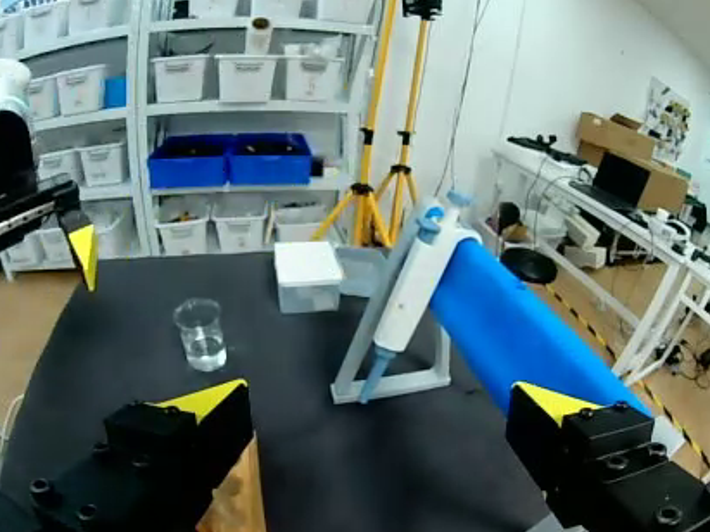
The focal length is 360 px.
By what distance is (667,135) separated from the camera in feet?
9.678

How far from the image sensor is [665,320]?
3.894ft

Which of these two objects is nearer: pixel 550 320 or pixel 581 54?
pixel 550 320

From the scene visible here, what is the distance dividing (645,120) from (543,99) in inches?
64.86

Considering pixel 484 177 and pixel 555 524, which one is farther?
pixel 484 177

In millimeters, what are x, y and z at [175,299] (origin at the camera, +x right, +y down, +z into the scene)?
(-321, 60, 594)

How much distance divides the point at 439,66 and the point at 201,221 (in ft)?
5.983

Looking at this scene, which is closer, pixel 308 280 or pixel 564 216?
pixel 308 280

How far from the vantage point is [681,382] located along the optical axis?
4.629 feet

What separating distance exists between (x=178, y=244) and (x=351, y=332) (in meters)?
1.631

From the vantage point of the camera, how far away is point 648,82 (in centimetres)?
256.4

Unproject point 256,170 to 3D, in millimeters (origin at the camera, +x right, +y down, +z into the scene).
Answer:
(-486, -464, 1699)

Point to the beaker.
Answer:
(197, 335)

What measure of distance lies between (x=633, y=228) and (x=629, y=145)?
6.484 ft

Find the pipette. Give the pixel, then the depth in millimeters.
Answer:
(401,297), 292 millimeters

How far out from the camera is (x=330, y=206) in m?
2.403

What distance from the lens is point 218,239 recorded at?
1998 mm

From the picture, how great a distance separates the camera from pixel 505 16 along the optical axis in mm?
2055

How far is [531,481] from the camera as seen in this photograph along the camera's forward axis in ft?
1.127
